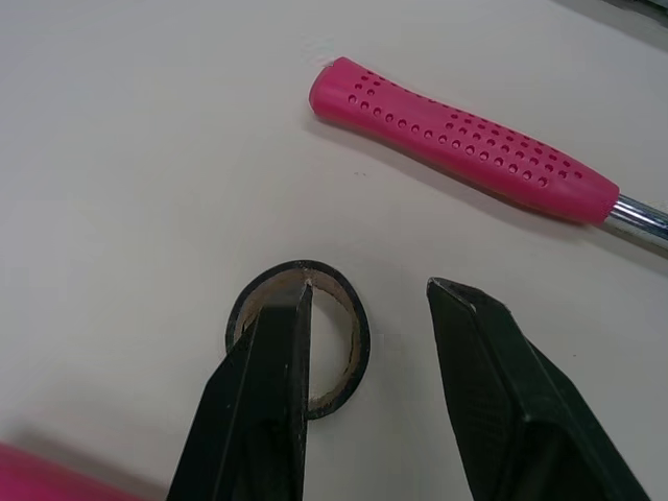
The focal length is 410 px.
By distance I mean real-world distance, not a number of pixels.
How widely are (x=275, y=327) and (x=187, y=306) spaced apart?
65mm

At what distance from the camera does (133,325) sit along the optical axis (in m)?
0.12

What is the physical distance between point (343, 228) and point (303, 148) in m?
0.03

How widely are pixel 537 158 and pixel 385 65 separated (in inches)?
2.71

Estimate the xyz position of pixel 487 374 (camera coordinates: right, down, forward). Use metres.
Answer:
(0.024, 0.019, 0.065)

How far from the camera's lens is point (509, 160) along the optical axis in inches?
5.05

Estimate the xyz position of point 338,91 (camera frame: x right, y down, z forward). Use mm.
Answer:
(1, -56, 141)

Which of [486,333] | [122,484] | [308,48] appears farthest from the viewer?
[308,48]

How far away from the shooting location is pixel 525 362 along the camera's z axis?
0.06 meters

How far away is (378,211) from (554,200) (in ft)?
0.18

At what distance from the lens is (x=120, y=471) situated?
0.11 meters

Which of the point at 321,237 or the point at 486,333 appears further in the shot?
the point at 321,237

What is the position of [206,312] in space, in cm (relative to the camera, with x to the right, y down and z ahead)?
(-4.0, 1.8, 12.5)

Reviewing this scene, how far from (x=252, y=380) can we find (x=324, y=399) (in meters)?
0.05

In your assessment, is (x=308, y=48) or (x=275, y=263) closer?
(x=275, y=263)

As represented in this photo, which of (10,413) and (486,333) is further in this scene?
(10,413)

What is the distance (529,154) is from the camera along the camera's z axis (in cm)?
12.8

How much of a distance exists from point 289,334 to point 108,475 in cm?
8.2

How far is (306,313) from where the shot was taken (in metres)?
0.09

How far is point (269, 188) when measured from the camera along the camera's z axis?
0.14m

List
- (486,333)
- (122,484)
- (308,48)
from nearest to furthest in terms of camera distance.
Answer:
(486,333)
(122,484)
(308,48)

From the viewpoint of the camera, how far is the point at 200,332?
123 mm

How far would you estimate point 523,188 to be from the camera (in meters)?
0.13
